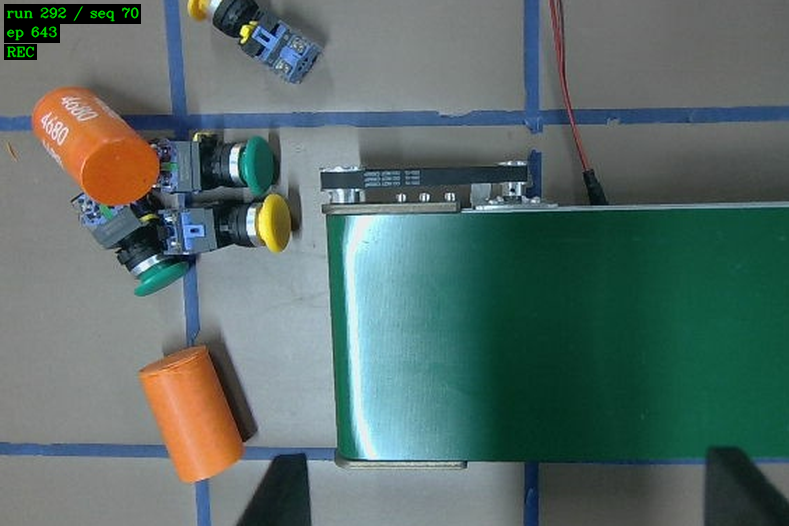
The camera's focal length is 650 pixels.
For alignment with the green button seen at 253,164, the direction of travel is left.
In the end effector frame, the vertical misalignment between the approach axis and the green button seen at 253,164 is 7 centimeters up.
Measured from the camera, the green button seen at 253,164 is 42 centimeters away.
